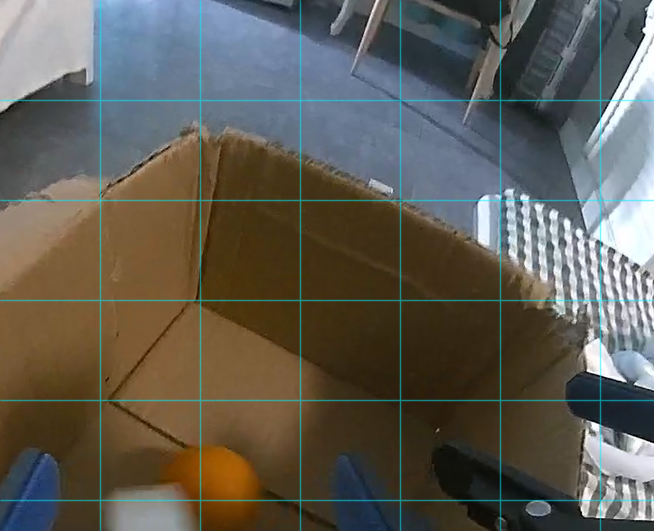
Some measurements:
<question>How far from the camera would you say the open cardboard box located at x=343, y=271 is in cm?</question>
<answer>30.8 cm</answer>
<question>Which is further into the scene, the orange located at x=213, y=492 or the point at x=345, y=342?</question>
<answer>the point at x=345, y=342</answer>
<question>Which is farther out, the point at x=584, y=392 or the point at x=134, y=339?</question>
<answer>the point at x=134, y=339</answer>
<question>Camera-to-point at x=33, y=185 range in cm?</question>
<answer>103.2 cm</answer>
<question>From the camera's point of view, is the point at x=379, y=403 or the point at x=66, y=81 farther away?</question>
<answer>the point at x=66, y=81</answer>
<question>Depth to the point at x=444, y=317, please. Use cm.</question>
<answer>30.0 cm</answer>
